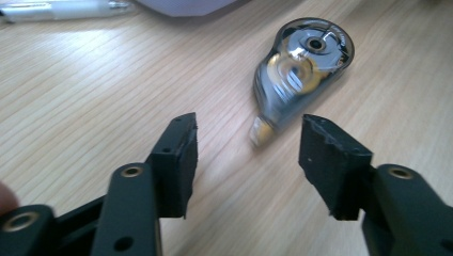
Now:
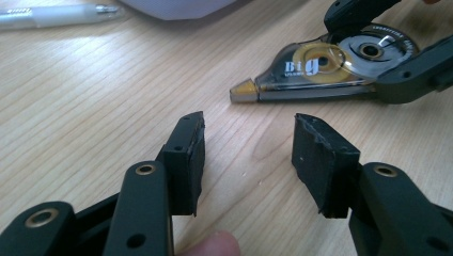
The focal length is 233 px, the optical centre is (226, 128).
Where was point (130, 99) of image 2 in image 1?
[140, 86]
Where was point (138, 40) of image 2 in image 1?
[147, 33]
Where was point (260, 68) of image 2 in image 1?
[256, 62]
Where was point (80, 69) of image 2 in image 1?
[95, 58]
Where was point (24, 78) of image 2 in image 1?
[44, 65]
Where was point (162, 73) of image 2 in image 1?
[169, 63]
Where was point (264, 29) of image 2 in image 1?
[261, 27]
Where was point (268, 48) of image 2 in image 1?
[264, 44]
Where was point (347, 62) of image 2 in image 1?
moved
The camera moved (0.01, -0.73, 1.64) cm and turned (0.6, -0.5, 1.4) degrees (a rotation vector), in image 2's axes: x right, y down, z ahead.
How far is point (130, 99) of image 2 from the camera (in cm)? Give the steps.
Match in image 1: (140, 86)
Lens distortion: small
Without the rotation = (140, 86) rotated by (-0.6, 0.5, -1.4) degrees = (141, 91)
Disparity in x = 141 - 130 = 11 px
Pixels from centre = 141 - 226 = -85 px
Depth = (focal length * move right - pixels from centre * move ahead) / disparity = (233 * 0.01 - (-85) * 1.64) / 11 = (2.33 - (-139.4)) / 11 = 141.73 / 11 = 12.9 cm
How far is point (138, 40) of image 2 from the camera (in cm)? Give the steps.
Match in image 1: (147, 33)
Lens distortion: small
Without the rotation = (147, 33) rotated by (-0.6, 0.5, -1.4) degrees = (147, 38)
Disparity in x = 147 - 138 = 9 px, too small to triangulate
Depth by eye: about 14.8 cm
